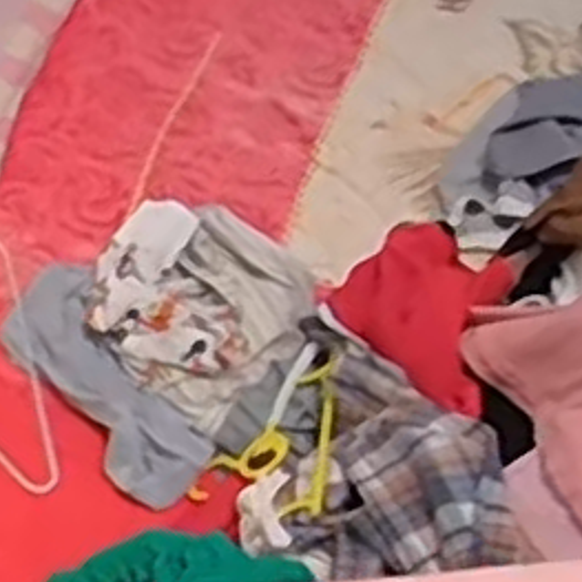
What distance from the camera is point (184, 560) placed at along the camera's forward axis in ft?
3.728

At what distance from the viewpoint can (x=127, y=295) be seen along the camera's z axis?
4.559 ft

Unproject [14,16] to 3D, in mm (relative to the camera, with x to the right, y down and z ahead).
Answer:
(-366, -364, 1694)

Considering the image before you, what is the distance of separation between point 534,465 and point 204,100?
77.1 cm

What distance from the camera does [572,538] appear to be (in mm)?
1067

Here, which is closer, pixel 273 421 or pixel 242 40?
pixel 273 421

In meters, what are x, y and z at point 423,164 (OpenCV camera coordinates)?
(0.161, -0.154, 1.600)

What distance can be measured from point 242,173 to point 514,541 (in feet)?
2.175

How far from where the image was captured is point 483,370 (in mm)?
1213

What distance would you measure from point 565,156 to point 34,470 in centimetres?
66.4

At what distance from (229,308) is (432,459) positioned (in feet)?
1.185

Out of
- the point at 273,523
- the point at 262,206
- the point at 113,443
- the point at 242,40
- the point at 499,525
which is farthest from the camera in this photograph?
the point at 242,40

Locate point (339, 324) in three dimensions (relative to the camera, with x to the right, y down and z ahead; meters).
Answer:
(0.050, 0.035, 1.350)

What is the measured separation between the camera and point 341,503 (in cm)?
114.2

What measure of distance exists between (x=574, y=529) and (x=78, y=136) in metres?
0.850

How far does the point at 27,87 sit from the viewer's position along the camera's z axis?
166.7 centimetres

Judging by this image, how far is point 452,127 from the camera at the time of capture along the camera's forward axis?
5.378ft

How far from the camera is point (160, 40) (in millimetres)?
1745

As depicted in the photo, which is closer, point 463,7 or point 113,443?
point 113,443

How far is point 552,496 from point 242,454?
1.075 ft

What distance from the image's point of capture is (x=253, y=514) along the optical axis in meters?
1.199

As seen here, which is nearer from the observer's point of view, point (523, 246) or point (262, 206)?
point (523, 246)

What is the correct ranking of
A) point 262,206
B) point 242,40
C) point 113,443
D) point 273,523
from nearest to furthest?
point 273,523, point 113,443, point 262,206, point 242,40
